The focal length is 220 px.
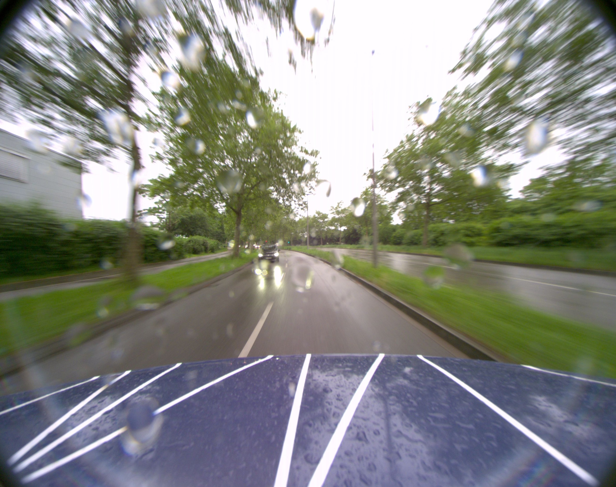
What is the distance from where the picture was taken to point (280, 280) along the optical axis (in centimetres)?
990

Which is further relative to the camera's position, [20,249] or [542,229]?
[542,229]

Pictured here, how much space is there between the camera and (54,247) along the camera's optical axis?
10.5 meters

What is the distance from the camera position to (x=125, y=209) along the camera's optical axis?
7.02 meters

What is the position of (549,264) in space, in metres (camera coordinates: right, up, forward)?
(10.52, -0.79, 9.47)

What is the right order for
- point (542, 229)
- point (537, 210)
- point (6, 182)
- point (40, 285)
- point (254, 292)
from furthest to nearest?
point (537, 210) → point (542, 229) → point (6, 182) → point (40, 285) → point (254, 292)

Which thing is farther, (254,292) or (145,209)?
(145,209)

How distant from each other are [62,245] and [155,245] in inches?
261

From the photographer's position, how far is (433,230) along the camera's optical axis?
32993 mm

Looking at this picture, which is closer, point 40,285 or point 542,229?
point 40,285

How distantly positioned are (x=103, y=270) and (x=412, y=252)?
24.5 meters

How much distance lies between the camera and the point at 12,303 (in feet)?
21.2

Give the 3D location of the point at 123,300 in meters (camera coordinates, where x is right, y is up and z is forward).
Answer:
(-5.22, -1.53, 6.09)

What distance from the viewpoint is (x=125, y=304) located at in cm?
567

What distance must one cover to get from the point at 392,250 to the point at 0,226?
28829mm

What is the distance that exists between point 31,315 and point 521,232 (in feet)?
98.0

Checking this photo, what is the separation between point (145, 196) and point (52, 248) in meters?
19.8

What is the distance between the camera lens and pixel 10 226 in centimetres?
927

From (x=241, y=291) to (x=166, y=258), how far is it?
17.8 meters

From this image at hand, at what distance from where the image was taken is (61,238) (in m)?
11.2

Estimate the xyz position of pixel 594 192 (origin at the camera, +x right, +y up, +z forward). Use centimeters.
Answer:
(3083, 582, 2339)

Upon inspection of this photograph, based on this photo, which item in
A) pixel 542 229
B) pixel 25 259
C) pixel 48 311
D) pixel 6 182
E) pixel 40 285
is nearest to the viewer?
pixel 48 311

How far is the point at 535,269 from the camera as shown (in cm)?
942
